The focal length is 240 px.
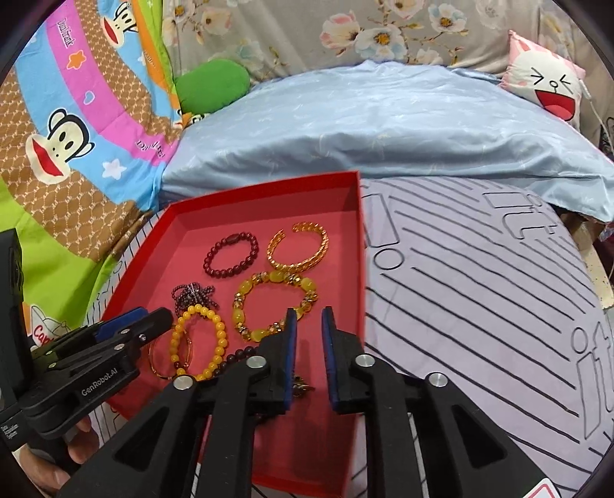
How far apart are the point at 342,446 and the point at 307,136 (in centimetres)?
37.9

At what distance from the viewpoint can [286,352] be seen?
88mm

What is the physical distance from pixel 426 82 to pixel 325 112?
0.431 metres

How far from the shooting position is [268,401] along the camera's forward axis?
6.5cm

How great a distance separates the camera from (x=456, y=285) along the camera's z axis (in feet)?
0.529

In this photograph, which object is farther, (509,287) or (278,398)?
(509,287)

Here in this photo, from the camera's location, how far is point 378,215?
23.4cm

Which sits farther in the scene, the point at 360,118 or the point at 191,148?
the point at 191,148

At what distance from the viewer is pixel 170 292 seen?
9.17 inches

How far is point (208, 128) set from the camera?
0.561 m

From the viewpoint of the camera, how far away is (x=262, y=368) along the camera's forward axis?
0.074 meters

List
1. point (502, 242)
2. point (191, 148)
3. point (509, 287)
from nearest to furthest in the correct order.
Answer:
point (509, 287) → point (502, 242) → point (191, 148)

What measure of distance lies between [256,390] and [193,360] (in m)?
0.139

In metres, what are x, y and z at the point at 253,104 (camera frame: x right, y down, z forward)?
(-0.174, -0.490, 0.632)

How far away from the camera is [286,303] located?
191 millimetres

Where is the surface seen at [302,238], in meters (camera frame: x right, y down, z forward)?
(-0.005, -0.019, 0.234)

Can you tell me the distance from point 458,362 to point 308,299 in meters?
0.122
